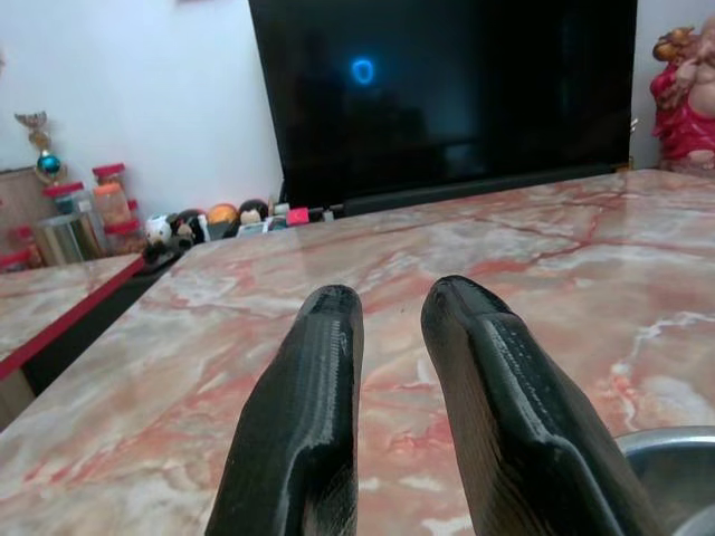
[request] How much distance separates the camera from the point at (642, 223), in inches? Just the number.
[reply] 22.0
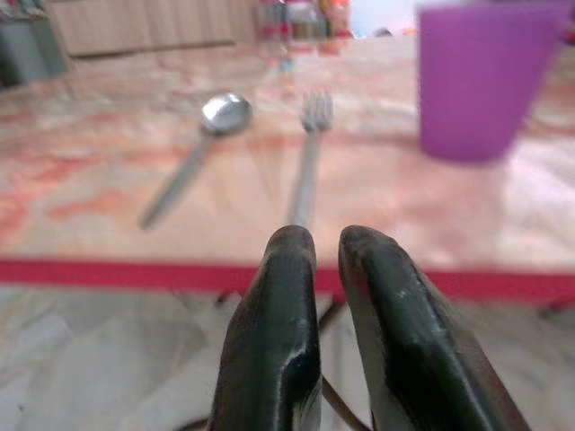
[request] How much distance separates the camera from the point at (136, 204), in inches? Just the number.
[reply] 7.4
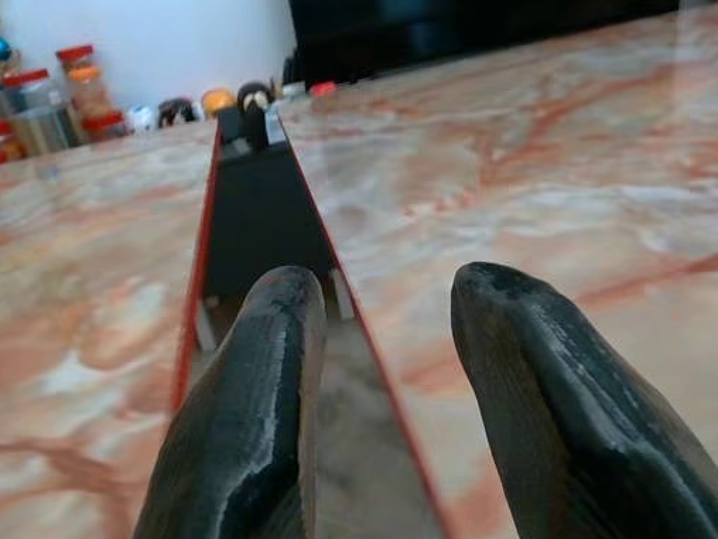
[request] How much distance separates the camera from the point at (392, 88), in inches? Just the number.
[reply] 33.2
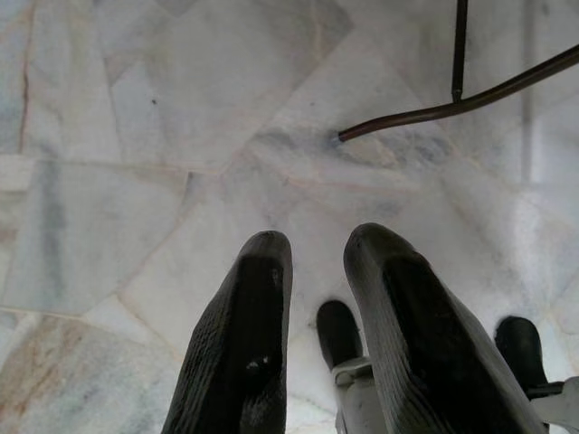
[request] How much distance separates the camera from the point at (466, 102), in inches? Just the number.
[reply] 22.3
